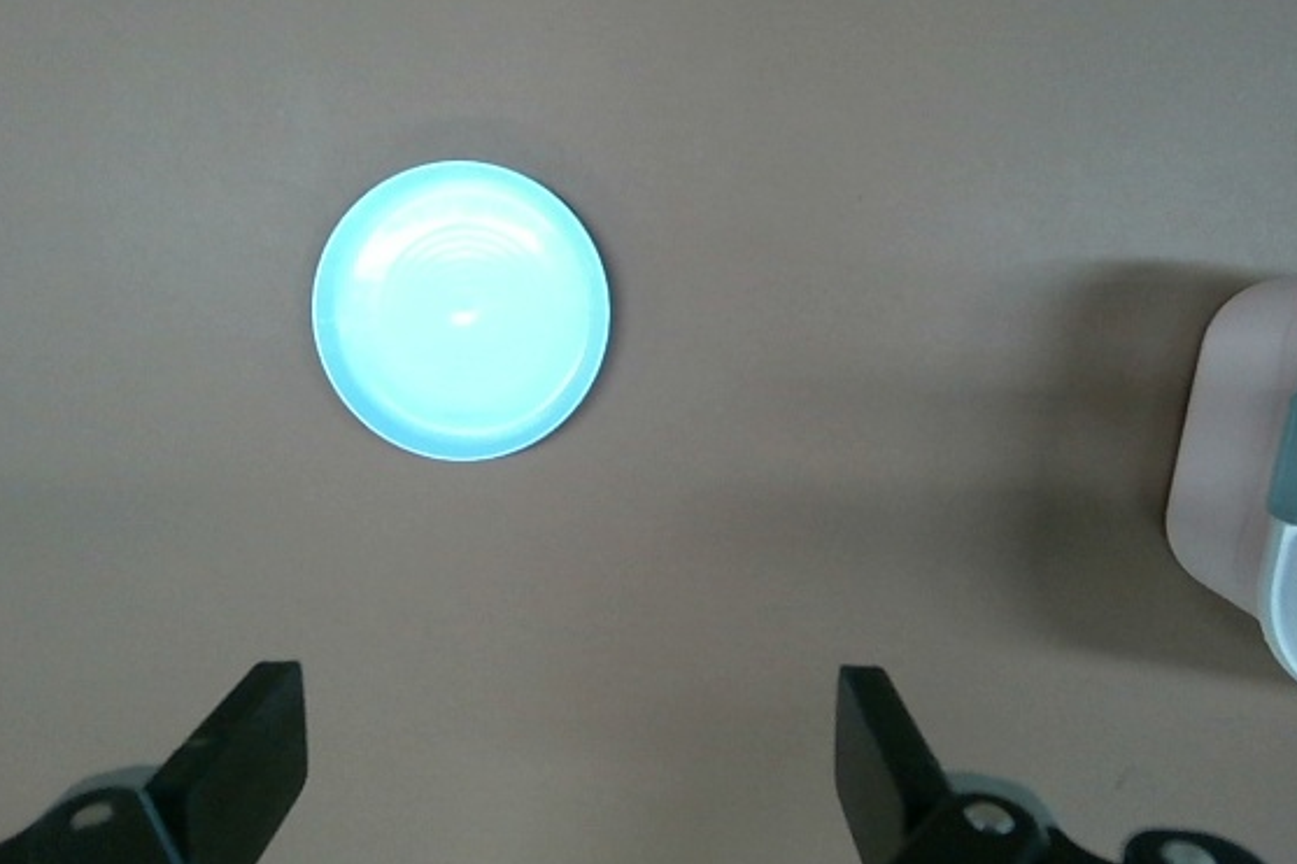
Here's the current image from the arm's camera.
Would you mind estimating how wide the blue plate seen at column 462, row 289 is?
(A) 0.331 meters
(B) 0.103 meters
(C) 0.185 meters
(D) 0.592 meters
C
